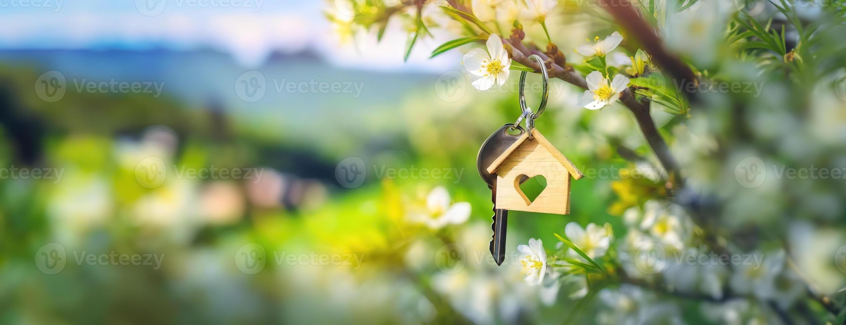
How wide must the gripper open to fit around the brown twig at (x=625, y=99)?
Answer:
0.6 centimeters
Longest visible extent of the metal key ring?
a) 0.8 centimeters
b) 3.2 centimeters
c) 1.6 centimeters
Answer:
b
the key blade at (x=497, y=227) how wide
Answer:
0.7 centimeters
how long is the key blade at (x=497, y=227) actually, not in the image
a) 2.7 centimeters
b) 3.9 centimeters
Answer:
b
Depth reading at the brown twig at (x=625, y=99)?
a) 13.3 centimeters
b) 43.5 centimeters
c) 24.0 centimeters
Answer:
c
